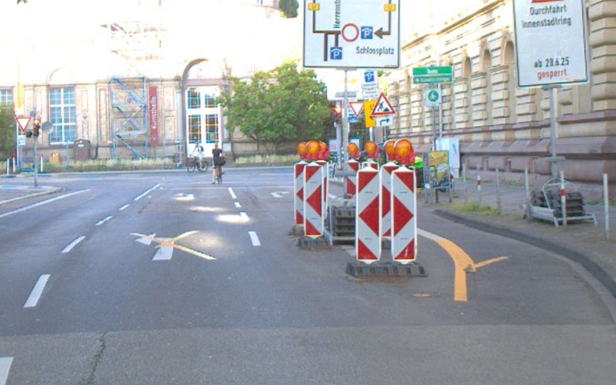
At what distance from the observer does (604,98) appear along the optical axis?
24.7 metres

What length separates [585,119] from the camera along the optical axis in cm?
2567

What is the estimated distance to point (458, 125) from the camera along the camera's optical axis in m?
44.7

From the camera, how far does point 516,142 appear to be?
118 feet

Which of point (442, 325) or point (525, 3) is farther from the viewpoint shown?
point (525, 3)

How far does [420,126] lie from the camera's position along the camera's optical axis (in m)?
51.2

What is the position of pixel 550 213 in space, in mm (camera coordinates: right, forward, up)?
(4079, 19953, -336)

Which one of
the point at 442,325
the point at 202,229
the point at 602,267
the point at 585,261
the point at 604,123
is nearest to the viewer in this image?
the point at 442,325

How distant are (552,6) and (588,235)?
473 cm

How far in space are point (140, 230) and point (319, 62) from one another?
4.85m

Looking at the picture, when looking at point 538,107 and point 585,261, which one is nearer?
point 585,261

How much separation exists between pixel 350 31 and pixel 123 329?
987cm

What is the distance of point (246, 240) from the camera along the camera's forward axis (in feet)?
60.5

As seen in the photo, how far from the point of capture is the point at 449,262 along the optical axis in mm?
15050

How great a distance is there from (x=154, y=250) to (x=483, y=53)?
25.8m

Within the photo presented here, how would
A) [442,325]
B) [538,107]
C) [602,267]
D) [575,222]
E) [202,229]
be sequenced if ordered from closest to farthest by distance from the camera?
[442,325] < [602,267] < [575,222] < [202,229] < [538,107]

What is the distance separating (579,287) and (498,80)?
26.3 m

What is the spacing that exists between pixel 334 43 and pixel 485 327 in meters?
9.52

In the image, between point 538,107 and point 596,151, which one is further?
point 538,107

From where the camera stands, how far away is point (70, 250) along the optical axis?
56.6 feet

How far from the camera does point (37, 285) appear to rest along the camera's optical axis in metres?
13.0

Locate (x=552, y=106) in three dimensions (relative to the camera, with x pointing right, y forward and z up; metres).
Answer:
(6.54, 31.58, 2.22)

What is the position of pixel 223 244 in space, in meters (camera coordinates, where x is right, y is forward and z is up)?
(-1.31, 17.81, -0.77)
